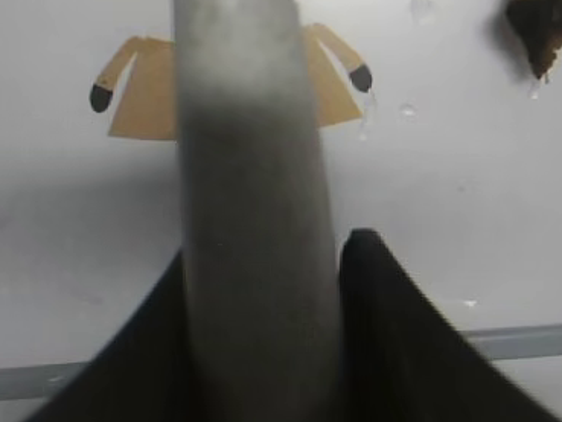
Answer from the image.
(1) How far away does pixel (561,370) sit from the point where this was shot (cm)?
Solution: about 20.3 cm
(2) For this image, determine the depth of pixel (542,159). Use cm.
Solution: about 18.4 cm
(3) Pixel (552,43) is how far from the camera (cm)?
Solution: about 16.1 cm
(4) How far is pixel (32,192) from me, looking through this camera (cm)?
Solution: about 18.7 cm
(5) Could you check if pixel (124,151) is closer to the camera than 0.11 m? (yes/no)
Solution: no
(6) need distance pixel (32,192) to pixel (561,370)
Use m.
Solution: about 0.144 m
